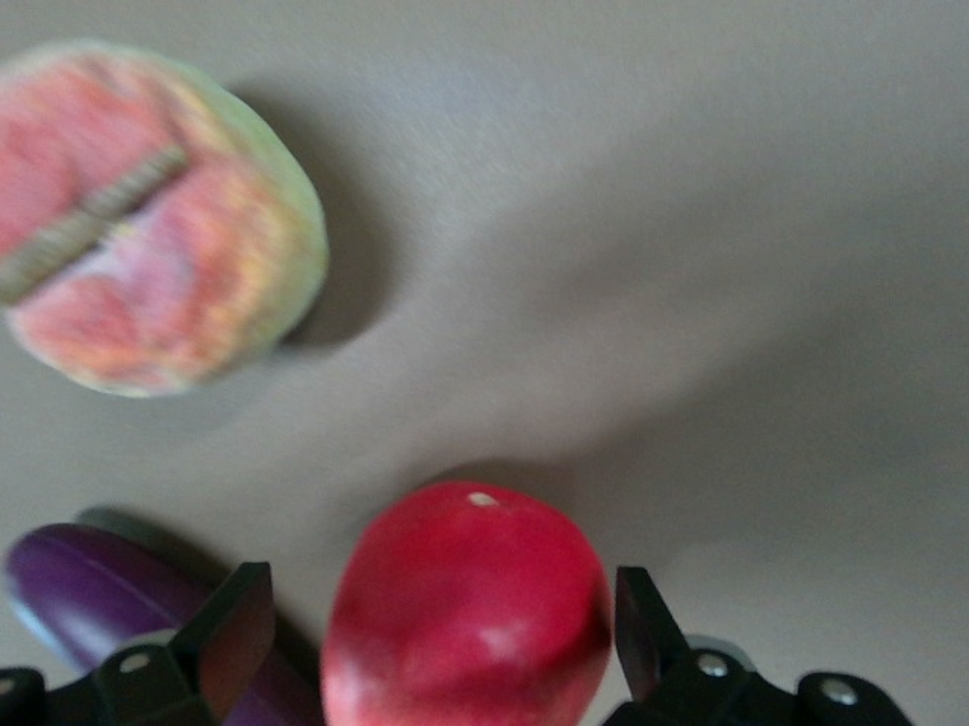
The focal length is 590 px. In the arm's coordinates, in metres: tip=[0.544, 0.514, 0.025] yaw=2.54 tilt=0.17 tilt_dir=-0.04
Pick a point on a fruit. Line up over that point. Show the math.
Fruit: at (470, 619)
Where the gripper would land: (449, 578)
Offset right in the image: about 0.013 m
Offset up in the image: about 0.013 m (measured parallel to the ground, though from here the point appears below the landing spot)
Image right, in the arm's axes = (cos(yaw), sin(yaw)) = (cos(2.54), sin(2.54)) = (-0.824, 0.566)
Image up, in the arm's axes = (-sin(yaw), cos(yaw)) = (-0.566, -0.824)
Move = offset right * image right + offset up * image up = 0.013 * (-0.824, 0.566) + 0.013 * (-0.566, -0.824) = (-0.018, -0.003) m
Target = tip + move = (0.544, 0.514) + (-0.018, -0.003) = (0.526, 0.511) m
Distance to move = sqrt((-0.018)^2 + (-0.003)^2) = 0.018 m
Lined up to begin with (within 0.02 m)? 0.018 < 0.02, so yes
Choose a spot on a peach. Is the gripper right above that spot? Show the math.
Peach: at (162, 235)
Where the gripper would land: (449, 578)
Offset right in the image: about -0.050 m
Offset up in the image: about 0.094 m
Image right, in the arm's axes = (cos(yaw), sin(yaw)) = (cos(2.54), sin(2.54)) = (-0.824, 0.566)
Image up, in the arm's axes = (-sin(yaw), cos(yaw)) = (-0.566, -0.824)
Move = offset right * image right + offset up * image up = -0.050 * (-0.824, 0.566) + 0.094 * (-0.566, -0.824) = (-0.012, -0.106) m
Target = tip + move = (0.544, 0.514) + (-0.012, -0.106) = (0.532, 0.408) m
Distance to move = sqrt((-0.012)^2 + (-0.106)^2) = 0.107 m
Lined up (within 0.02 m)? 0.107 >= 0.02, so no
